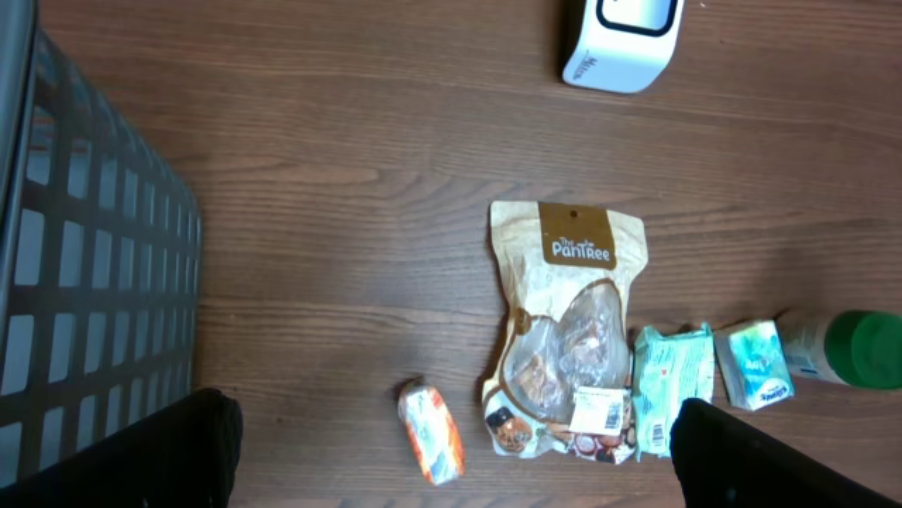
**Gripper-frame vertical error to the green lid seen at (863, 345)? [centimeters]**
Down: 16.2 cm

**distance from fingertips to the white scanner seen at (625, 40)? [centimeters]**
Approx. 40.3 cm

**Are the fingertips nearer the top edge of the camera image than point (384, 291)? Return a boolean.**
False

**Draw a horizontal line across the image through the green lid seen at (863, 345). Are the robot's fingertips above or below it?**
Below

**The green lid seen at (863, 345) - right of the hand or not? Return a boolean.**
True

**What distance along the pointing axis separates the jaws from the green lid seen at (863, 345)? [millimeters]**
Approx. 238 mm

